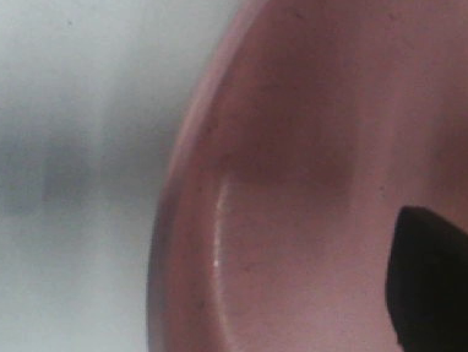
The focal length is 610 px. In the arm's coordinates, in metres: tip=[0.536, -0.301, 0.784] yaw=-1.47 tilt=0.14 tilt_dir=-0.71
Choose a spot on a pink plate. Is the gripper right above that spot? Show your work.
Pink plate: at (374, 129)
Spot straight below the gripper: (170, 212)
Offset right in the picture ≈ 0.046 m
Offset up in the picture ≈ 0.017 m
Picture right, in the arm's axes = (cos(yaw), sin(yaw)) = (cos(-1.47), sin(-1.47)) = (0.101, -0.995)
Picture up, in the arm's axes = (-sin(yaw), cos(yaw)) = (0.995, 0.101)
Move = offset right × picture right + offset up × picture up = 0.046 × (0.101, -0.995) + 0.017 × (0.995, 0.101) = (0.022, -0.044) m
Goal = tip + move = (0.536, -0.301) + (0.022, -0.044) = (0.558, -0.345) m
Length of the move = √(0.022² + (-0.044)²) = 0.049 m
Lined up (within 0.02 m)? 0.049 ≥ 0.02, so no
